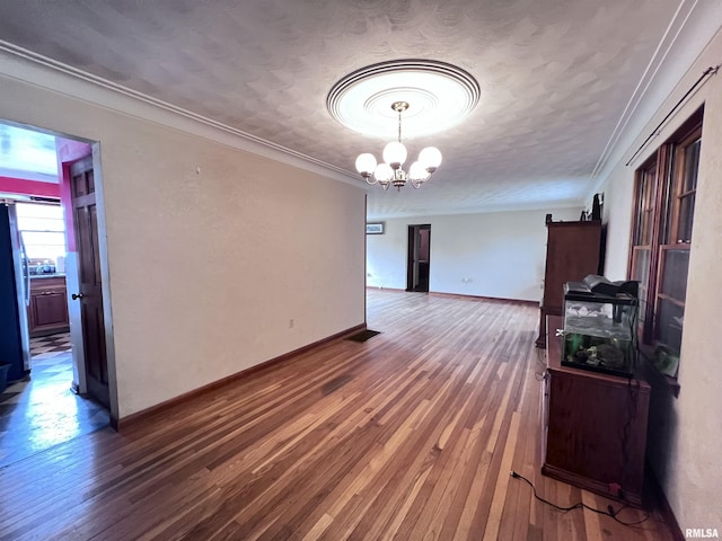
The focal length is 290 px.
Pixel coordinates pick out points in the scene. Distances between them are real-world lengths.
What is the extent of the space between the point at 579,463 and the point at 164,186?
3571 mm

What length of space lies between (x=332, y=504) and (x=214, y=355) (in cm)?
187

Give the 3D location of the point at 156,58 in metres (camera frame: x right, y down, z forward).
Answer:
(-1.20, -1.25, 1.72)

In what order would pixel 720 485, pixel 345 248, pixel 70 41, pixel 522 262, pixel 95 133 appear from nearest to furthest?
pixel 720 485, pixel 70 41, pixel 95 133, pixel 345 248, pixel 522 262

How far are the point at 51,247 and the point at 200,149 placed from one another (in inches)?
186

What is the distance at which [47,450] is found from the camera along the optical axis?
6.69 feet

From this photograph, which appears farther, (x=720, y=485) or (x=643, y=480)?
(x=643, y=480)

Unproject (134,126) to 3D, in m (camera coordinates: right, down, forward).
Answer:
(-1.76, -1.12, 2.27)

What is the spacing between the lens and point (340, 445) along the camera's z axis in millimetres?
2117

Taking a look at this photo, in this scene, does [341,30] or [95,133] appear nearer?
[341,30]

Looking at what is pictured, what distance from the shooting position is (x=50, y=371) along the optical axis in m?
3.32

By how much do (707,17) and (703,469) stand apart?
79.9 inches

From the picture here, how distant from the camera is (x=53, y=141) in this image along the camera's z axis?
318 cm

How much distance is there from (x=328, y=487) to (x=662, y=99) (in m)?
3.36

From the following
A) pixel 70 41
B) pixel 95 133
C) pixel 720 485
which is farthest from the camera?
pixel 95 133

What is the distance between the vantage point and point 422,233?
422 inches

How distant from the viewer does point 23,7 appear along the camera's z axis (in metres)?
1.35

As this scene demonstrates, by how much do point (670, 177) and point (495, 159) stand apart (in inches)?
76.1

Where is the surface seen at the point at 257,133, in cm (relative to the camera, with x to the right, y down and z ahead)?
(-102, -135, 289)

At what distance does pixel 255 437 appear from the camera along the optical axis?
86.7 inches

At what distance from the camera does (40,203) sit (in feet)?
15.6

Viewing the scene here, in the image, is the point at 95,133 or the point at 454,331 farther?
the point at 454,331

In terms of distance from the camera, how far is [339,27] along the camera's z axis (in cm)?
149
